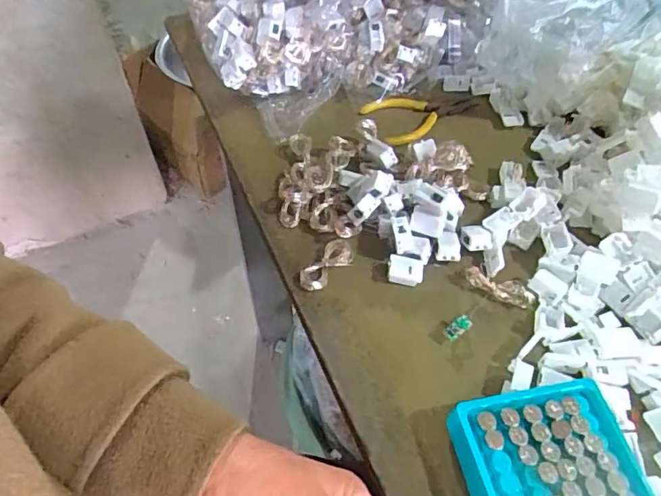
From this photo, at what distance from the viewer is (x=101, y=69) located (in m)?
1.005

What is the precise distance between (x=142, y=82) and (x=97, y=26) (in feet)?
1.088

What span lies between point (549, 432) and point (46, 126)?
108.6cm

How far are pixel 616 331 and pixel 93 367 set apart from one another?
1.101 feet

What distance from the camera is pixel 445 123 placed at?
52.1 centimetres

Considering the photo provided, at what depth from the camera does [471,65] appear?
0.539m

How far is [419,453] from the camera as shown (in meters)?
0.329

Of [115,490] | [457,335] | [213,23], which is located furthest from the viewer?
[213,23]

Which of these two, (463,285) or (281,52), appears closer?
(463,285)

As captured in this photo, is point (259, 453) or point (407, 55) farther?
point (407, 55)

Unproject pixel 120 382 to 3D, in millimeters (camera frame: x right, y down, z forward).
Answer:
(-103, 66, 253)

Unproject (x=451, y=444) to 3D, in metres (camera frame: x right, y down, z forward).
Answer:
(0.078, 0.127, 0.332)

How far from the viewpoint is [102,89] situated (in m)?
1.032

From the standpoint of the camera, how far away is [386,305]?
1.283 ft

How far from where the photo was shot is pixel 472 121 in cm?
52.5

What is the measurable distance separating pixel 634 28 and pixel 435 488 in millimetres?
414

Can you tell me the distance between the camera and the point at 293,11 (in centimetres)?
48.3

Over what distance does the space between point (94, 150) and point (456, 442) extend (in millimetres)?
1074

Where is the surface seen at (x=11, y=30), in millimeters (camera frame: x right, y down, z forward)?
(-546, -373, 878)

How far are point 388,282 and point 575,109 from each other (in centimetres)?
26.0

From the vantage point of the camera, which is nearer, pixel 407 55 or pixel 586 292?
pixel 586 292

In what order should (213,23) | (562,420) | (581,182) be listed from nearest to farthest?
1. (562,420)
2. (581,182)
3. (213,23)

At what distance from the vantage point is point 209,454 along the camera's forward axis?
0.775 ft
